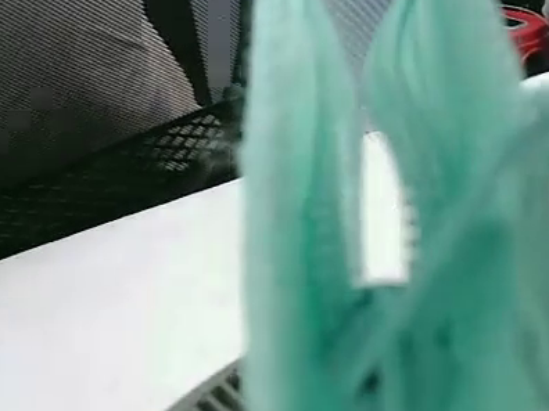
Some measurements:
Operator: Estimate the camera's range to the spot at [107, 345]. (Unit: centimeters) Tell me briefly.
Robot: The spot at [107, 345] lies at roughly 38.9 centimeters from the camera.
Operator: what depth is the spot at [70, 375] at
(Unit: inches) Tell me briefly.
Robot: The estimated depth of the spot at [70, 375] from the camera is 14.7 inches.
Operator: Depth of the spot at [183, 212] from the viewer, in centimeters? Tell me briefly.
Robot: The camera sees the spot at [183, 212] at a depth of 51.1 centimeters.
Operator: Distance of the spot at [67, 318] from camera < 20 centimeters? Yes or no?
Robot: no
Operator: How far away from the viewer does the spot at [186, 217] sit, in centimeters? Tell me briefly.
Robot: The distance from the camera to the spot at [186, 217] is 50.2 centimeters.
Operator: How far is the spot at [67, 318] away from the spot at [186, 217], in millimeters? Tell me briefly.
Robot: The estimated distance from the spot at [186, 217] to the spot at [67, 318] is 123 millimeters.
